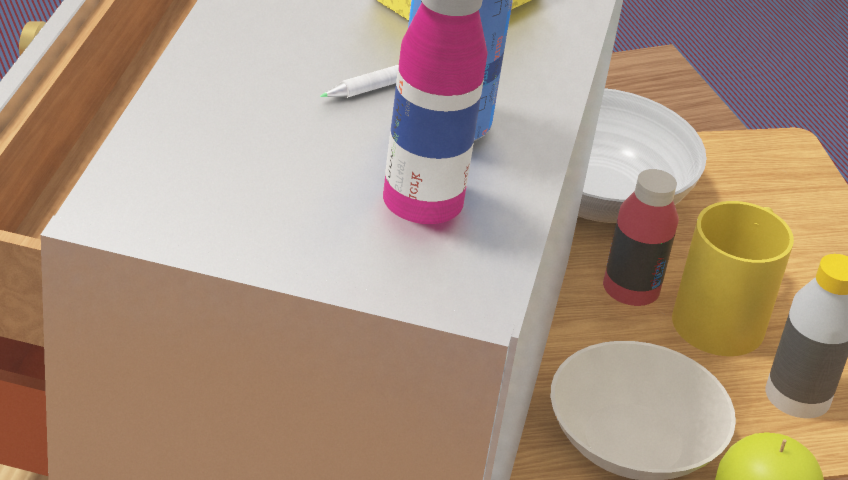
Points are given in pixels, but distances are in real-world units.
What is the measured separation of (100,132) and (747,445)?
1.563ft

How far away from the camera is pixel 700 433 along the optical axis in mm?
1263

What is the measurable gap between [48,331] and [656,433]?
51.7 cm

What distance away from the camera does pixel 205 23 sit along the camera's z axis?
40.95 inches

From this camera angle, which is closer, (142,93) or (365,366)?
(365,366)

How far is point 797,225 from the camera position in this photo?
1.491 metres

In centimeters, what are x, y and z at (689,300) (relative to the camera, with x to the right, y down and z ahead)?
(20.1, 4.6, 134.2)

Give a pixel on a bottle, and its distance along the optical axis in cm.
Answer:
(813, 344), 126.4 cm

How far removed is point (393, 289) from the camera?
0.873 meters

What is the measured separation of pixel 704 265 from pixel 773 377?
0.097m

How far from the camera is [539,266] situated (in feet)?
2.974

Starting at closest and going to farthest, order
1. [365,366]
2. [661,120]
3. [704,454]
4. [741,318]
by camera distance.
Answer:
[365,366] → [704,454] → [741,318] → [661,120]

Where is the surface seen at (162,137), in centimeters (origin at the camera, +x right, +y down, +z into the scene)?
(-14.0, -5.5, 94.9)

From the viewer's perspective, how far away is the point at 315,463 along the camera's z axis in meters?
0.928

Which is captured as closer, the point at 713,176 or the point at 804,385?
the point at 804,385

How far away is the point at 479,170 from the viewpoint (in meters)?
0.957

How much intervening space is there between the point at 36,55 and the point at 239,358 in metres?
0.251

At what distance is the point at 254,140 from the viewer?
3.136ft
